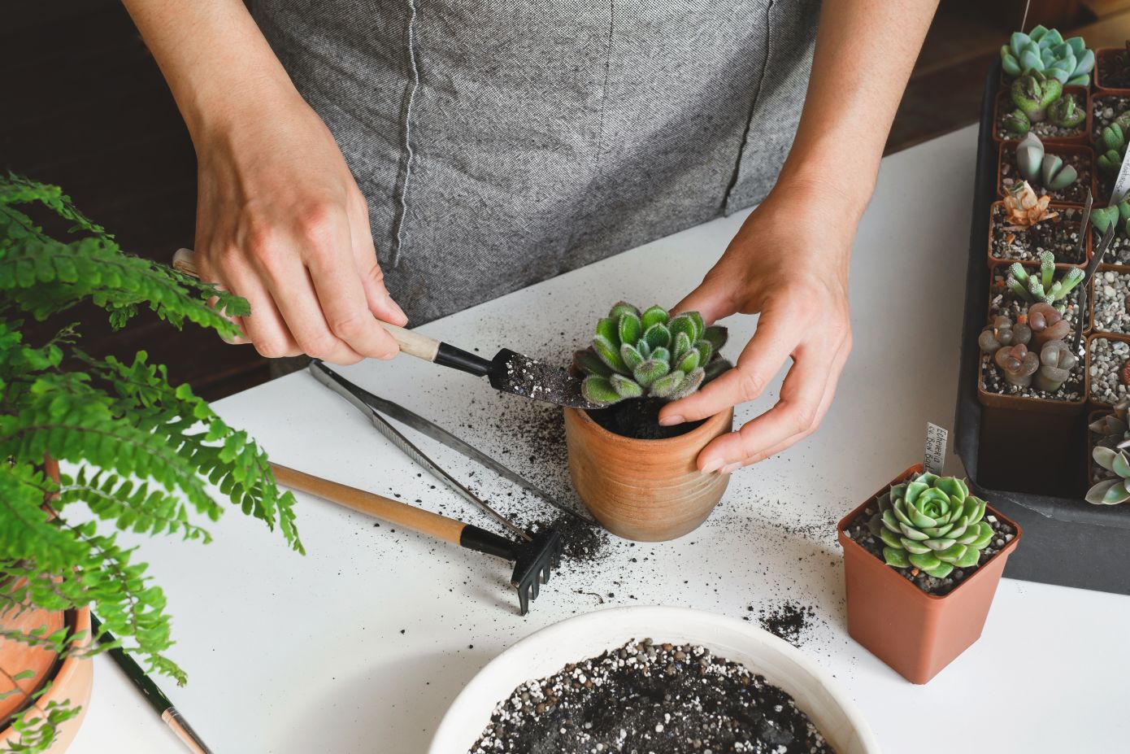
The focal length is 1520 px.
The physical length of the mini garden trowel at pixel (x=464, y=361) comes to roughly 22.6 cm.
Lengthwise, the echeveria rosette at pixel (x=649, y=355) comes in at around 7.3 cm.
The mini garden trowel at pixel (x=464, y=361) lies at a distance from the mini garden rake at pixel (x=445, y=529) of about 8.6 cm.
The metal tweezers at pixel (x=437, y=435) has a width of 2.3 cm.
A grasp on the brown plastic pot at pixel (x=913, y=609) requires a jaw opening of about 6.8 cm.
